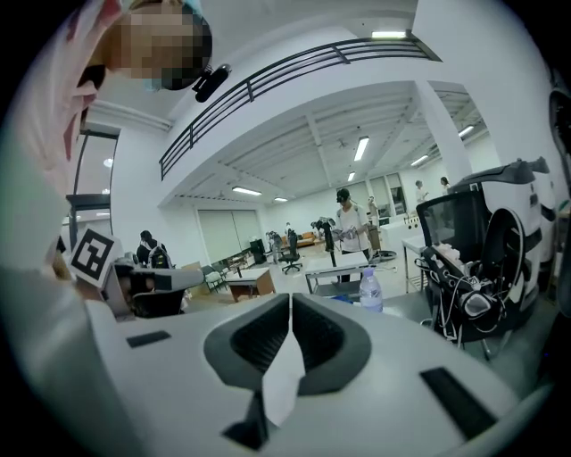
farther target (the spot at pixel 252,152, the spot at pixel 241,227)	The spot at pixel 241,227.
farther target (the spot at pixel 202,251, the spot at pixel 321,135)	The spot at pixel 202,251.
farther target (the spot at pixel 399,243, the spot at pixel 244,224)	The spot at pixel 244,224.
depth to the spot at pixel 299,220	17.6ft.
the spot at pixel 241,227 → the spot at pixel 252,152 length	10.6ft.
